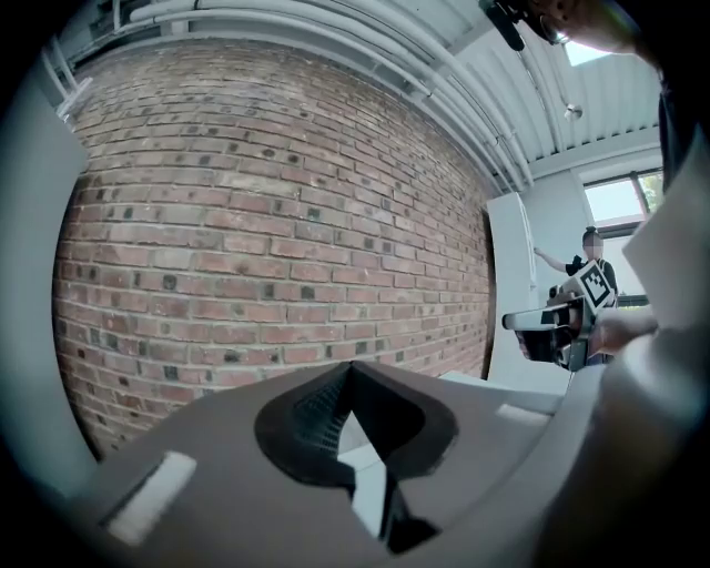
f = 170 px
Seen from the camera, the surface at column 311, row 181 lies further off than the surface at column 204, row 371 by about 6.2 in.
The distance between the camera and the surface at column 375, row 239 comes out to 22.5 in.
The distance of the surface at column 204, row 371 from the surface at column 311, row 181 is about 24.2 in.
The distance from the camera to the surface at column 429, row 206 exceeds that to the surface at column 312, row 214 by 10.9 in.
